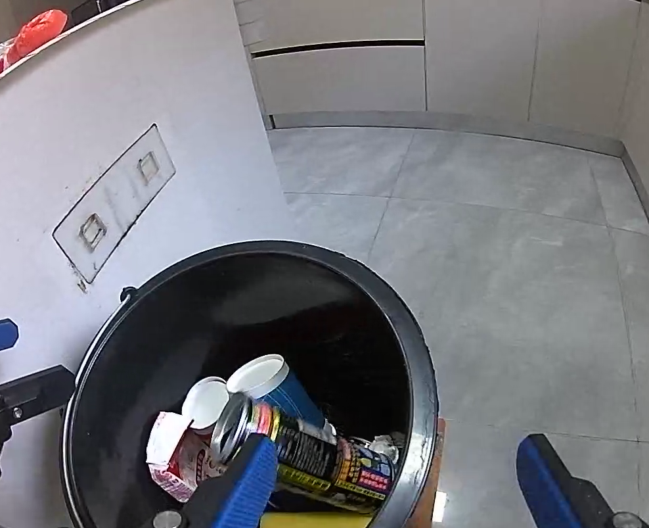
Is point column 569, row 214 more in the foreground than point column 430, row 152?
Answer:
yes
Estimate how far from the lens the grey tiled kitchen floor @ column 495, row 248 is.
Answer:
approx. 1.16 meters
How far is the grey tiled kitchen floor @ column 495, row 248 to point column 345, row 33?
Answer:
approx. 1.08 meters
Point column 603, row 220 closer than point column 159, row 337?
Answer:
no
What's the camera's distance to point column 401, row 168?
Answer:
approx. 1.54 meters
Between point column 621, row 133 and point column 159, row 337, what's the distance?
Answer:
approx. 1.83 meters
